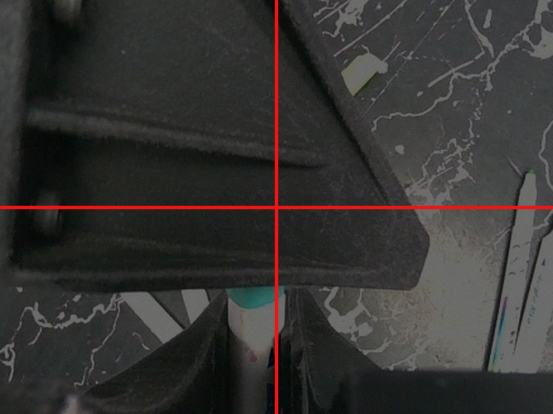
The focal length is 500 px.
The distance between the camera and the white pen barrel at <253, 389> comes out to 4.3 in.
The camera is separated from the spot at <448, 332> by 10.5 in.
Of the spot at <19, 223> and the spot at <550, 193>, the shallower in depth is the spot at <19, 223>.
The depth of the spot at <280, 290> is 4.2 in.
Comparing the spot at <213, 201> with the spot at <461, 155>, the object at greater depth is the spot at <461, 155>.
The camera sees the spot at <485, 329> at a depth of 10.4 in.
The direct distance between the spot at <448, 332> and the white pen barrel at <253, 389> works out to 7.4 in.
